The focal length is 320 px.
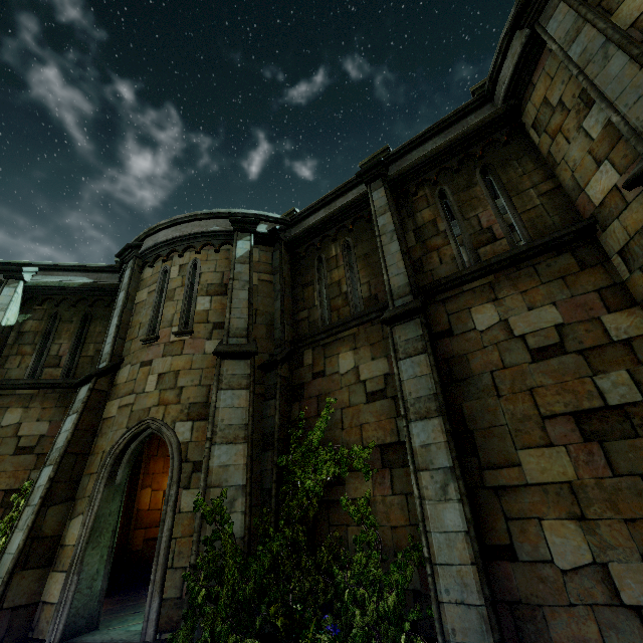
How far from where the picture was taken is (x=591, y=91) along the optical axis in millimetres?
4902

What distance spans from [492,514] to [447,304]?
3670mm

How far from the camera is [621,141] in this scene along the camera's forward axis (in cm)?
482

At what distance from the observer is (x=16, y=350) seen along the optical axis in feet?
33.9

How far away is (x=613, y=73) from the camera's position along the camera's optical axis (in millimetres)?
4613

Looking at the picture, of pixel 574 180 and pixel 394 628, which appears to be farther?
pixel 574 180

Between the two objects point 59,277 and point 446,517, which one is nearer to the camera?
point 446,517

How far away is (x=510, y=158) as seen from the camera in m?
6.98

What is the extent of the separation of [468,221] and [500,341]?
9.52 ft

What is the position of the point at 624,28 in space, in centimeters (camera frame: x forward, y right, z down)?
(475, 448, -433)

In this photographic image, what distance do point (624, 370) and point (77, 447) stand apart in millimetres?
10618

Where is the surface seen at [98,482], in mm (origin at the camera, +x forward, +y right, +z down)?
(6930, -4797, 3476)

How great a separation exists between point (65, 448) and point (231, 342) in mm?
4298

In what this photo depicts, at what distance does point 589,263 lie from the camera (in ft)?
17.5

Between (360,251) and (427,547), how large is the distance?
655 cm

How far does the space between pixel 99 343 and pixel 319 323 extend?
7817mm

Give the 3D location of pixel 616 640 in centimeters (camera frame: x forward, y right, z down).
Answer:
(352, 323, 349)

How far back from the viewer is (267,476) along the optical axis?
22.1ft

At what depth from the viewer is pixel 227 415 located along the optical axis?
6.84 m

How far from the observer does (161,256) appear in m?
10.3

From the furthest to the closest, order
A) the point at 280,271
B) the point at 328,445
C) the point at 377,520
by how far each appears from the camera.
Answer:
1. the point at 280,271
2. the point at 328,445
3. the point at 377,520

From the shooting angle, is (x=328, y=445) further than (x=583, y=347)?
Yes

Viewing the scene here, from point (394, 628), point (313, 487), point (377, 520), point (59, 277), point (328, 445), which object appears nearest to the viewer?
point (394, 628)
